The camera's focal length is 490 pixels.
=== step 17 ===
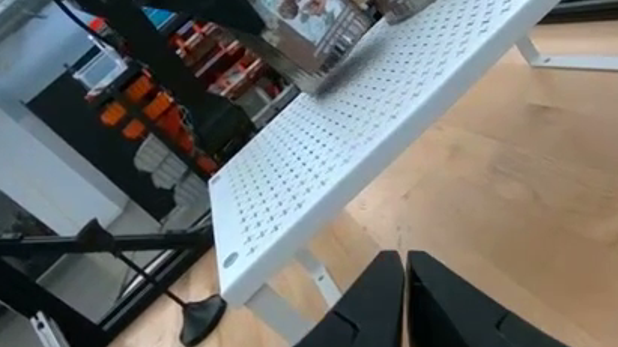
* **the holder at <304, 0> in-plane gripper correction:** 4.3 cm to the left, 5.8 cm up
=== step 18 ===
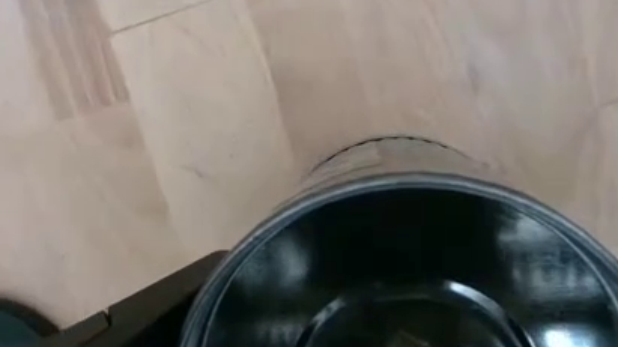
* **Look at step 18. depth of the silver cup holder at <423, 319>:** 7.3 cm
